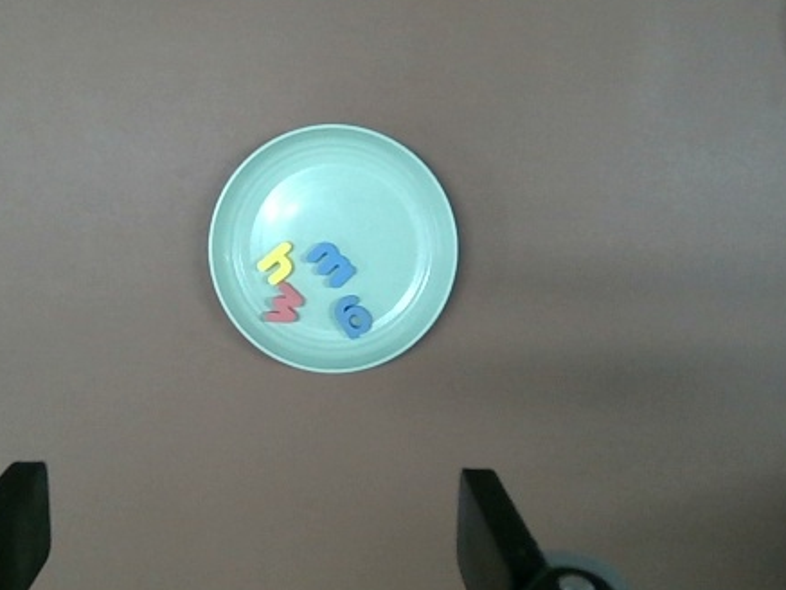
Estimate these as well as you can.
The side offset from the fingertips to the green plate @ (x=346, y=171) works out to 0.049 m to the right.
The end-effector-frame vertical offset from the gripper line to the green plate @ (x=346, y=171) comes out to 0.082 m up.
